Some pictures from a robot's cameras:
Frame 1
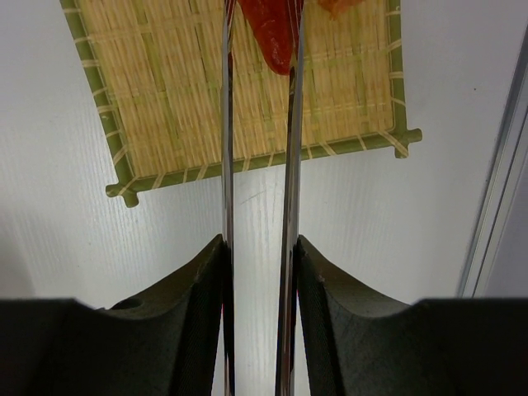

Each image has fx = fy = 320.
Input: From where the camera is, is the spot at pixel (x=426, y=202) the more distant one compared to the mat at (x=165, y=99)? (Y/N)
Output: Y
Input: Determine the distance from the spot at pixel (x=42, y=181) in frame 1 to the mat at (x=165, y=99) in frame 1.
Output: 4.7 inches
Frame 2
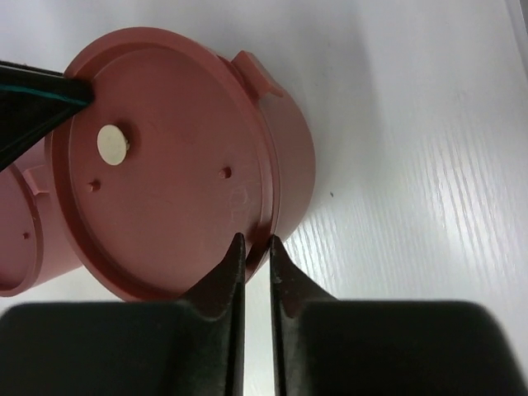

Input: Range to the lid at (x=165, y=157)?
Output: 6.5 inches
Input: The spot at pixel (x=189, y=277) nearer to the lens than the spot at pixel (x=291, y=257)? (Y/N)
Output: N
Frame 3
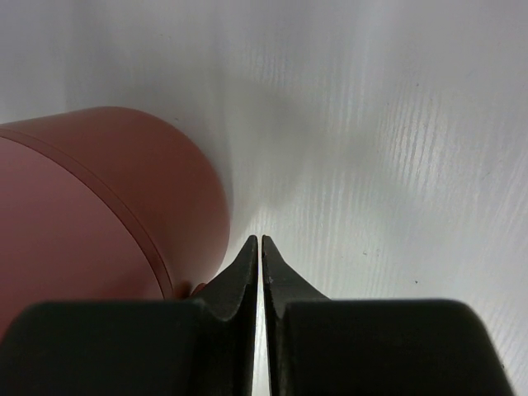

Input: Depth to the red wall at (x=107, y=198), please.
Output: 4.6 inches
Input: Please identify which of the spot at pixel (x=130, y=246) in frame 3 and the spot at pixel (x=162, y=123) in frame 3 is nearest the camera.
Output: the spot at pixel (x=130, y=246) in frame 3
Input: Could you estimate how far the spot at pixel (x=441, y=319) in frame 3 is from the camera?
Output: 1.3 inches
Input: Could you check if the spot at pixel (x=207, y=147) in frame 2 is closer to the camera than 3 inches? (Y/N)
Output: N
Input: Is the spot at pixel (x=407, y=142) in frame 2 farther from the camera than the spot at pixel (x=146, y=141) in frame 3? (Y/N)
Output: Y
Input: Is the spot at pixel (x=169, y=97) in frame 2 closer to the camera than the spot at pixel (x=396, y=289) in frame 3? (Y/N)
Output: Y
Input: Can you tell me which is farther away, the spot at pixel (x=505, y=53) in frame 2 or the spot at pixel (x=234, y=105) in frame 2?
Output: the spot at pixel (x=505, y=53) in frame 2
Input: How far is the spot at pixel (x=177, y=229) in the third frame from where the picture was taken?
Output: 5.9 inches
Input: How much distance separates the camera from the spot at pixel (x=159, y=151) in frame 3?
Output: 6.6 inches
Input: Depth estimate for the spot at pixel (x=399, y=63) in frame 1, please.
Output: 8.6 inches
